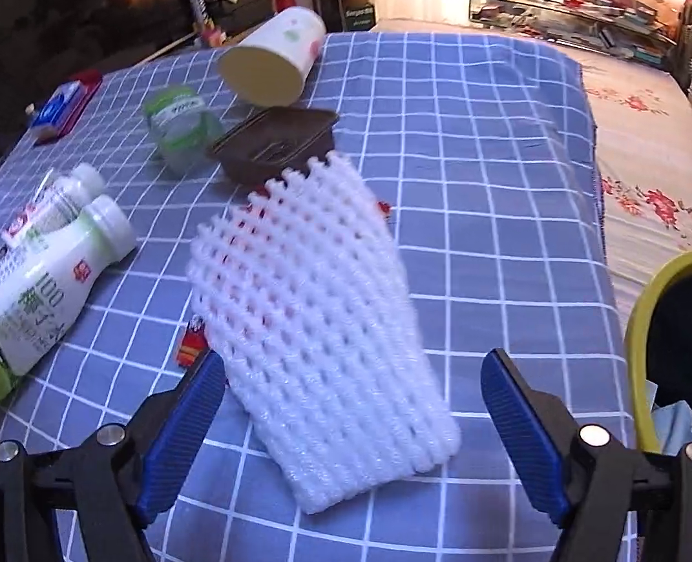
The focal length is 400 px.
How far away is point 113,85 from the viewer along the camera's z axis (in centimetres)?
39.9

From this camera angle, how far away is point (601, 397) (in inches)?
5.56

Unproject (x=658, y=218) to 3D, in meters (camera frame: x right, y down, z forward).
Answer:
(0.882, -0.160, 0.856)

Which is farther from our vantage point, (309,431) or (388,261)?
(388,261)

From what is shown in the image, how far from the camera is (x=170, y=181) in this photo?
0.270 m

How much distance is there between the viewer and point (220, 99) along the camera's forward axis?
34.3 centimetres

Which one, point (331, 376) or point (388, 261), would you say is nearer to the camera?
point (331, 376)

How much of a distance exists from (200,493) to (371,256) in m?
0.122

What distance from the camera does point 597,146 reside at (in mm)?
1072

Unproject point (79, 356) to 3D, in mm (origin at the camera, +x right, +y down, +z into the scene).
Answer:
(-149, 45, 184)

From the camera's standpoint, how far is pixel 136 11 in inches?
53.44

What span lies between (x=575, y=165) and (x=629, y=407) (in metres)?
0.218

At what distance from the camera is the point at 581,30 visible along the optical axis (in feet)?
5.362

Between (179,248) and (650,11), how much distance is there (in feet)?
9.037

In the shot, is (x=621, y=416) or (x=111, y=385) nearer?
(x=621, y=416)

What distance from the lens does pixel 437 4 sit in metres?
2.138

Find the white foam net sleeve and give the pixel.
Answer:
(317, 328)
